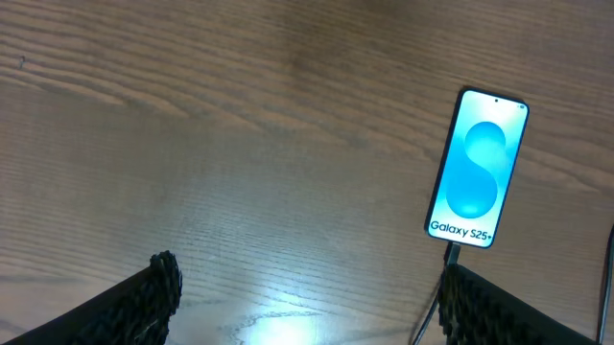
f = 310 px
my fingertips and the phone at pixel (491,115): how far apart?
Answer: about 30.4 centimeters
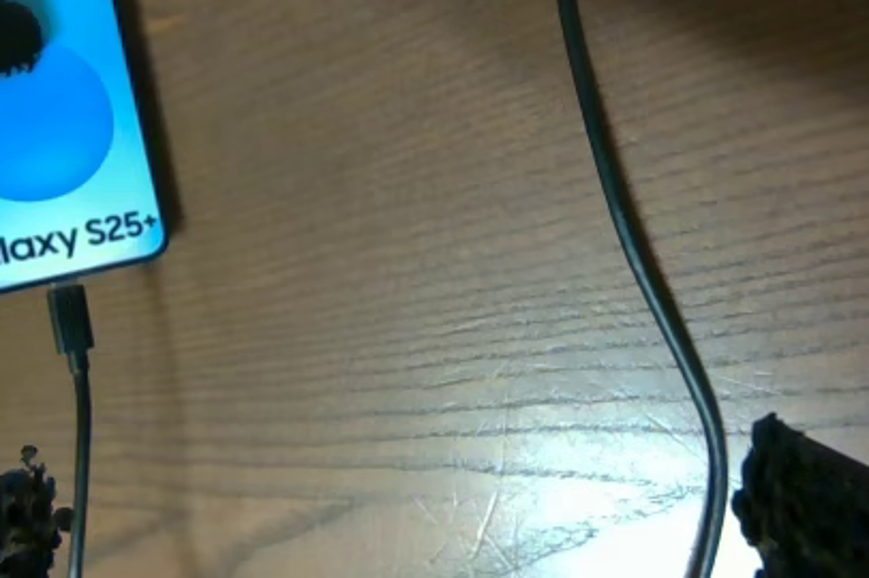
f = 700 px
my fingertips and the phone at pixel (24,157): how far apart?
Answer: about 19.0 centimeters
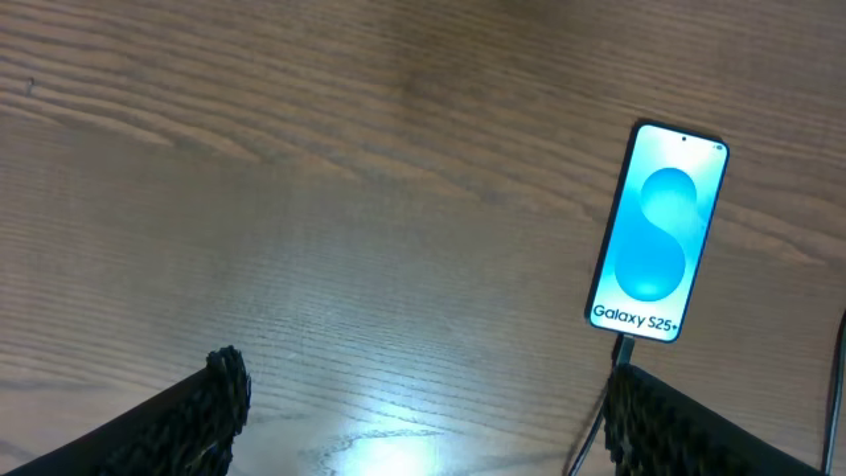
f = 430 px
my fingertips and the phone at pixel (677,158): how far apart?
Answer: about 30.4 centimeters
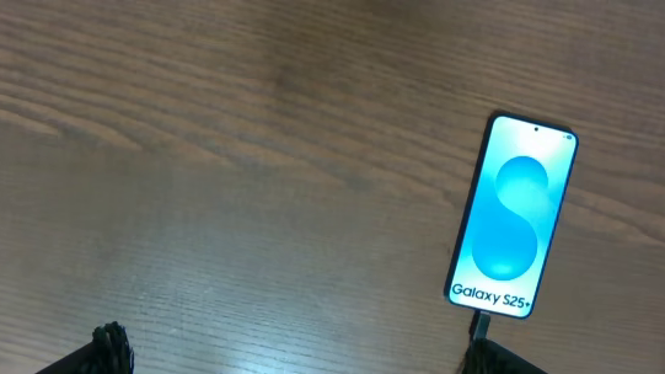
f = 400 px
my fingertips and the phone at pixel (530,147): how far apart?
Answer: about 30.4 centimeters
